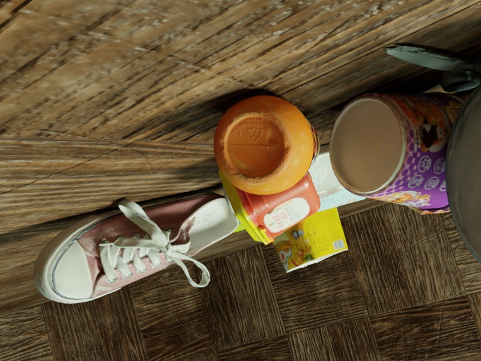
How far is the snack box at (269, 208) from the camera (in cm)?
57.4
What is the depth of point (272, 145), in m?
0.401
